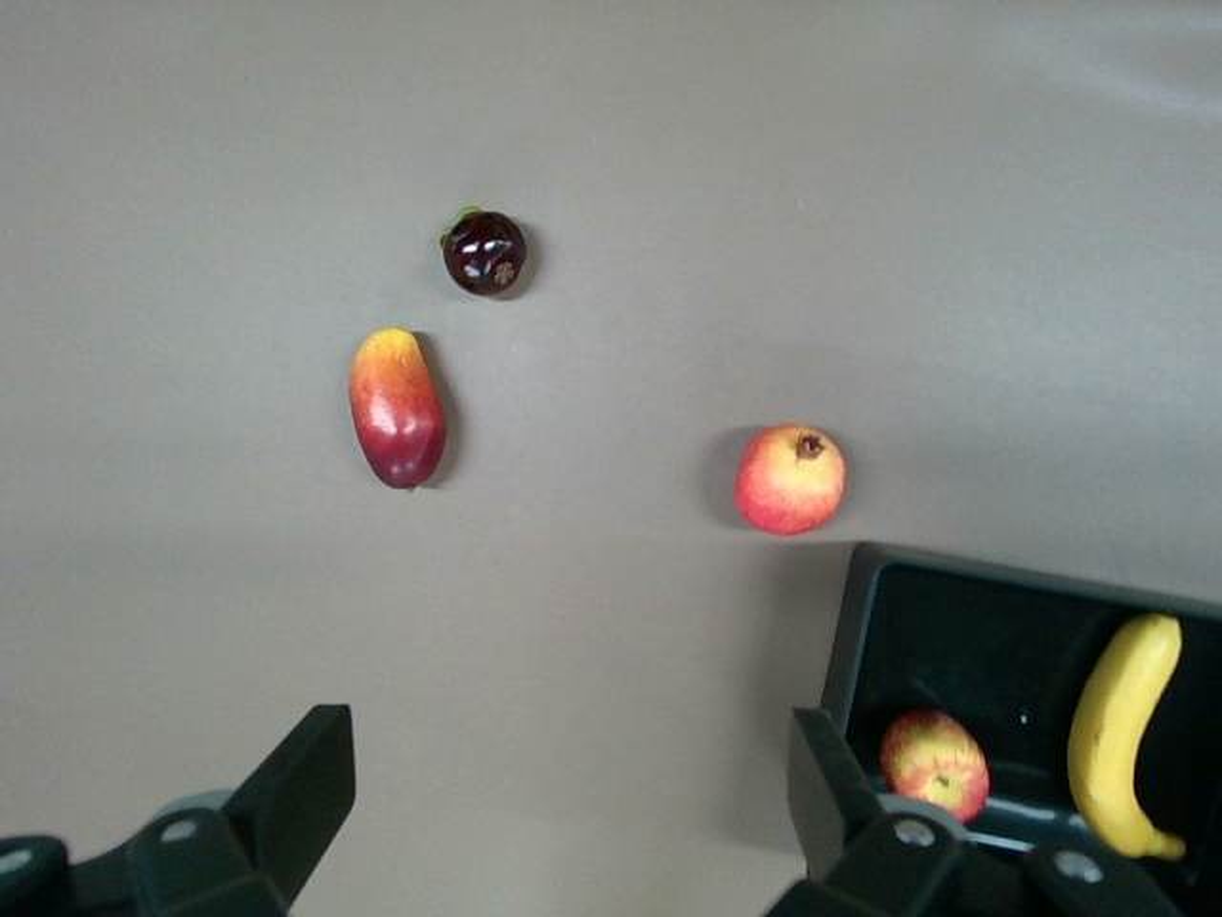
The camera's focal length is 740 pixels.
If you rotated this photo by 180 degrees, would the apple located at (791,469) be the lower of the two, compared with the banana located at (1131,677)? yes
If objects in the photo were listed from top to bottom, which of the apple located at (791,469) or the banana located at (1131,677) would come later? the banana
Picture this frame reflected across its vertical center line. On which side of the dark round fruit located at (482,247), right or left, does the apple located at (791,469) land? left
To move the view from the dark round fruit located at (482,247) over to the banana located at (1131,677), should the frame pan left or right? right
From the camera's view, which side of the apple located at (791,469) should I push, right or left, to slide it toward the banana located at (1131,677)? left
